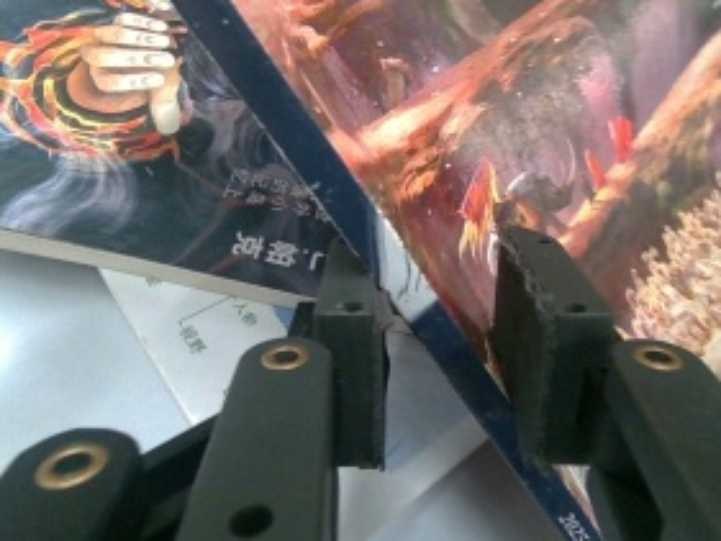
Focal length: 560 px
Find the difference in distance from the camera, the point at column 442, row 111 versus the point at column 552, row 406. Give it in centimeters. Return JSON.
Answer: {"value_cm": 5.0}
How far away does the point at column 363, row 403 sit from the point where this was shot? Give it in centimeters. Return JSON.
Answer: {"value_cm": 8.5}
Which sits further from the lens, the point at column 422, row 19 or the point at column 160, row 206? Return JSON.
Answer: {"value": "point at column 160, row 206"}
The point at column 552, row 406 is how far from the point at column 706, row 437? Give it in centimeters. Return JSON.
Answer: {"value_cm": 2.6}
